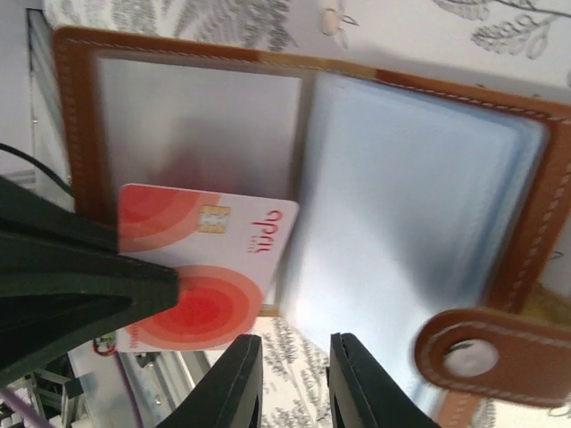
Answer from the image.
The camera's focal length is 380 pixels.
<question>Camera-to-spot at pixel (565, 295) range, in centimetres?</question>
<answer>Depth: 8.7 cm.</answer>
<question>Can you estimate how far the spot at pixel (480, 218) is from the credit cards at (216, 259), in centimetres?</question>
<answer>Looks like 8.4 cm.</answer>
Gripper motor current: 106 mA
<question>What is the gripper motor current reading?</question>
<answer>The gripper motor current is 106 mA.</answer>
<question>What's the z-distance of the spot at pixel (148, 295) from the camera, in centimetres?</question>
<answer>The spot at pixel (148, 295) sits about 12.9 cm away.</answer>
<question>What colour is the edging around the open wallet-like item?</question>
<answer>The edging is brown.</answer>
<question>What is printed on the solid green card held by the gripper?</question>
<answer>The card isn't solid green; it is white with red and orange circular shapes, and it has some lettering near its chip.</answer>
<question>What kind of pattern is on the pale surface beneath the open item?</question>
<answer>Grey leaf and plant prints</answer>
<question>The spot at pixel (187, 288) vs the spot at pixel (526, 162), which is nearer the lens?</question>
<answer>The spot at pixel (526, 162) is closer.</answer>
